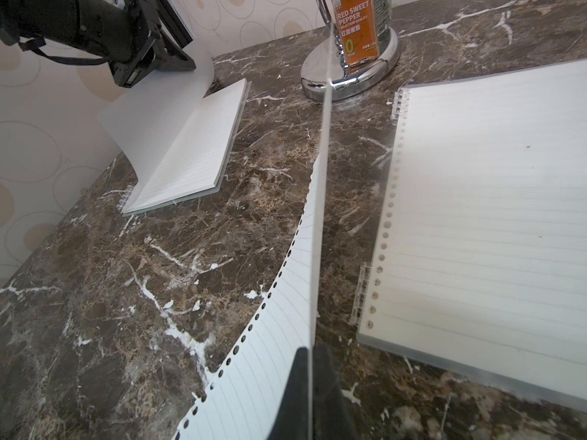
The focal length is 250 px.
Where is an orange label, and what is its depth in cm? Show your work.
Position in the image: (361, 48)
Opposite edges: (340, 34), (375, 28)
Span in the image = sqrt((375 - 340)**2 + (34 - 28)**2) = 36 px
Real span ~ 4.1 cm
Distance from the camera = focal length * real span / span in the image = 250 * 4.1 / 36 = 28.5 cm
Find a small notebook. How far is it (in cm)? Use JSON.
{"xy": [517, 288], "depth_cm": 15.3}
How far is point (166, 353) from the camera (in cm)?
22.7
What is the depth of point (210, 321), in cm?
22.7
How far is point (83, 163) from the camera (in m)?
0.536
